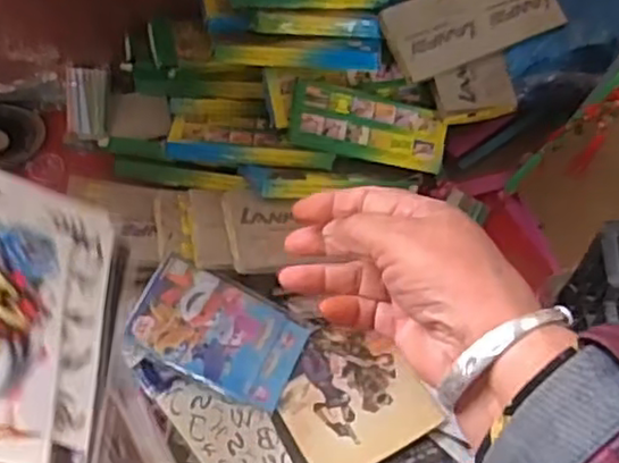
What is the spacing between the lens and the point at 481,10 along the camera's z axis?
2.861 ft

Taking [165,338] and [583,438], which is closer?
[583,438]

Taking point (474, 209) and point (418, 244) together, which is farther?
point (474, 209)

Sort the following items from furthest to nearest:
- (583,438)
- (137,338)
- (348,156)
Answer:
(348,156) > (137,338) > (583,438)

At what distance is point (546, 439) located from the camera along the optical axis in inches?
10.98

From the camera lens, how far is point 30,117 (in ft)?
3.27

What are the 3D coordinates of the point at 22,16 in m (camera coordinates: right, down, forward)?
(-0.333, -0.250, 0.913)

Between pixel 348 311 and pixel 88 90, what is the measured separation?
2.294ft

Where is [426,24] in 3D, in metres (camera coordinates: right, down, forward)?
(0.130, -0.231, 0.853)

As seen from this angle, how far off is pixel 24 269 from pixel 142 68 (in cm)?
44.1

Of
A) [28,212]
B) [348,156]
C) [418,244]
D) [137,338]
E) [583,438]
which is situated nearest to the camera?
[583,438]

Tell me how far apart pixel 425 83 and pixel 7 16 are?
19.23 inches

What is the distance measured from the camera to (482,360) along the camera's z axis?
30.2cm

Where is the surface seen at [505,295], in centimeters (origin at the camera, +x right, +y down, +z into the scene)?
(7.9, 2.6, 31.0)

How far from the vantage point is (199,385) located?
0.81 meters

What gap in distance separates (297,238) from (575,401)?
0.18 m

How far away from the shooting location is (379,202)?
0.38 m

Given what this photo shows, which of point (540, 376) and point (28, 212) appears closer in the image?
point (540, 376)

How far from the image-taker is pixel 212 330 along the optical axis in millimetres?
799

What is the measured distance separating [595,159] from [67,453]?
23.48 inches

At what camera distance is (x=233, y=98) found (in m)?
0.95

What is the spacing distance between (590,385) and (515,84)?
669 mm

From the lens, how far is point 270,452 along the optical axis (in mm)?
767
